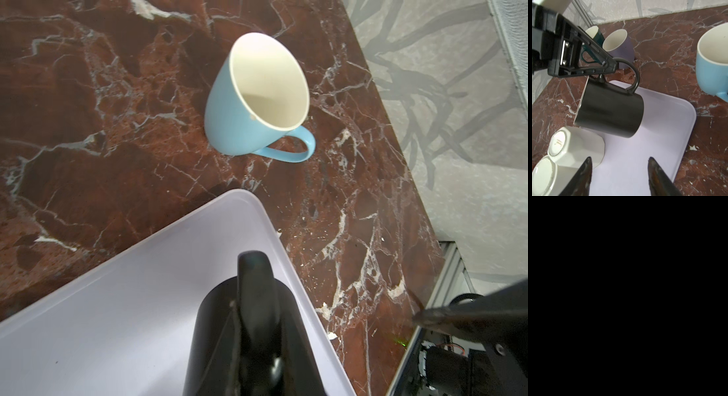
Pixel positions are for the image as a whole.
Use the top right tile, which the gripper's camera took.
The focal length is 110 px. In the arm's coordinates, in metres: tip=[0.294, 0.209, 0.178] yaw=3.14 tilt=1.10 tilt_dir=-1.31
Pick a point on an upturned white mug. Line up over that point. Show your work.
Upturned white mug: pixel (576, 147)
Where the gripper would land: (656, 169)
Error right in the image ~ -0.130 m
Error up in the image ~ 0.033 m
Image right, in the arm's axes = (cos(yaw), sin(yaw)) = (cos(3.14), sin(3.14)) = (-1.000, 0.002)
Image up, in the arm's axes = (-sin(yaw), cos(yaw)) = (-0.002, -1.000)
Move = error right * image right + error up * image up = -0.130 * (-1.000, 0.002) + 0.033 * (-0.002, -1.000) = (0.130, -0.033) m
Target = tip + move = (0.294, 0.209) + (0.130, -0.033) = (0.424, 0.176) m
Length of the move = sqrt(0.130**2 + (-0.033)**2) = 0.134 m
Lined up before moving (within 0.02 m)? 0.134 >= 0.02, so no
